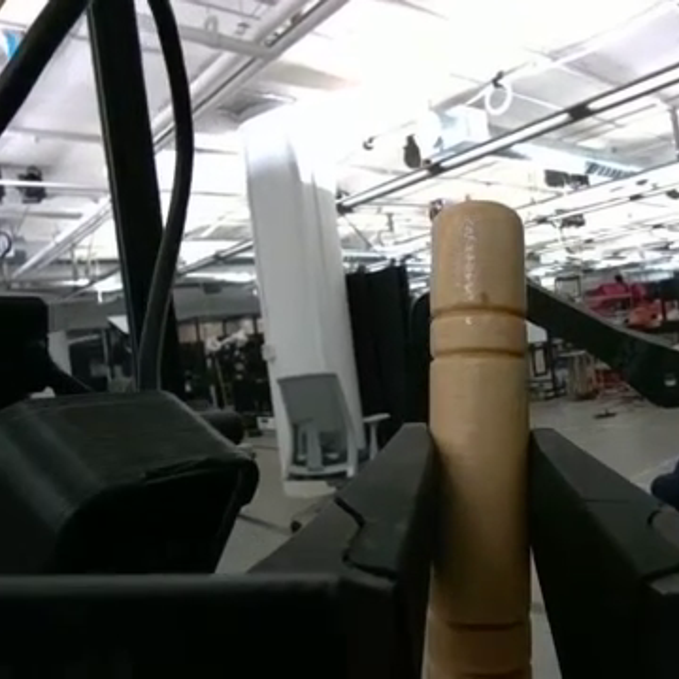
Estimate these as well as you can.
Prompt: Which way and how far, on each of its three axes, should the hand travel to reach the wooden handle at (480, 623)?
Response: 0 centimetres left, then 2 centimetres down, then 2 centimetres back

